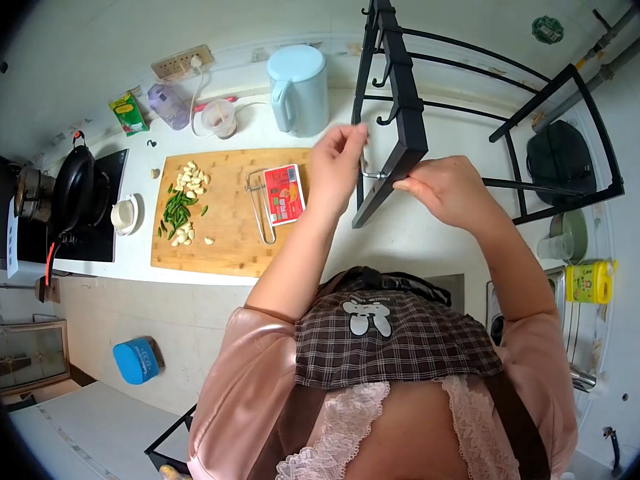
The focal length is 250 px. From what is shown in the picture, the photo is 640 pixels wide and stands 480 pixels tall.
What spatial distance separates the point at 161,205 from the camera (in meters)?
0.63

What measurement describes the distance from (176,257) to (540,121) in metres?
1.44

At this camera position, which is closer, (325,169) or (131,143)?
(325,169)

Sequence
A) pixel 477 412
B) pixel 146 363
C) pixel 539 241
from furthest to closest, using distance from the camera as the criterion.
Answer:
1. pixel 146 363
2. pixel 539 241
3. pixel 477 412

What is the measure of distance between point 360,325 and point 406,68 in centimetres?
28.6

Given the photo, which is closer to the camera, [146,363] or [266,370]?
[266,370]

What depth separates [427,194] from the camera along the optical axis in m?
0.25

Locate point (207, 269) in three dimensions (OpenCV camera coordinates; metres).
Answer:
(-0.302, 0.080, 0.609)

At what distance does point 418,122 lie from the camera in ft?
0.61

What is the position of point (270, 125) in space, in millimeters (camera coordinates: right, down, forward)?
(-148, -330, 652)

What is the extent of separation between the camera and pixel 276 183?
0.58 meters

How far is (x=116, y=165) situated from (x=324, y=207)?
86.3 centimetres

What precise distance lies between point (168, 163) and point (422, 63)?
83.3 centimetres

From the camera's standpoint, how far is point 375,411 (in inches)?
6.91

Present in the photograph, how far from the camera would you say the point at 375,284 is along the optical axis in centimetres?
40.2

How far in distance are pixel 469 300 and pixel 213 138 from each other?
923 mm

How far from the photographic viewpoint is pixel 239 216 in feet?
2.04

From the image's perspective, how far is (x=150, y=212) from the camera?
0.65m

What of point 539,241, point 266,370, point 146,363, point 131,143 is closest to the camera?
point 266,370

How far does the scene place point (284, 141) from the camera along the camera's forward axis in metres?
0.65

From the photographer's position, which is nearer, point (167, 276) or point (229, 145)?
point (167, 276)

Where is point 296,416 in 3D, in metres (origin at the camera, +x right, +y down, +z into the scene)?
(-0.022, 0.150, 0.169)

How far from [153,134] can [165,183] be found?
0.793 ft
